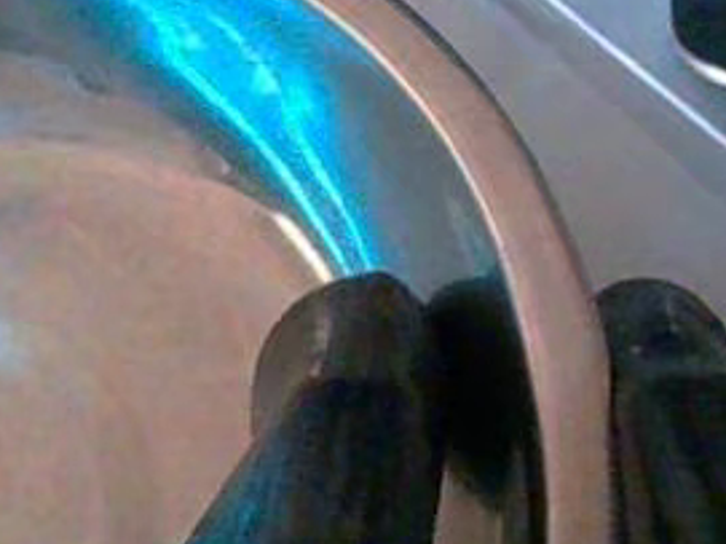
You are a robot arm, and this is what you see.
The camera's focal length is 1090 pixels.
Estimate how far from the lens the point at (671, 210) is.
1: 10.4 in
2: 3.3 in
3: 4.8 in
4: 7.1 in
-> 3
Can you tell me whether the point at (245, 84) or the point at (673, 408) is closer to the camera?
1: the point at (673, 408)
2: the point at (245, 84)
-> 1
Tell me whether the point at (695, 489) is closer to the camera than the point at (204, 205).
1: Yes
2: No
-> 1
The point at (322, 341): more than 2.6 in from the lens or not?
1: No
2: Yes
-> 2
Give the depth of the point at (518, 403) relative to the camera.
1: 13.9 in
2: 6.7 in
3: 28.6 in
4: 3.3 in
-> 4
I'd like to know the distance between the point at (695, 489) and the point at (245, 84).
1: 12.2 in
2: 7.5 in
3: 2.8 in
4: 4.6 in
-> 3
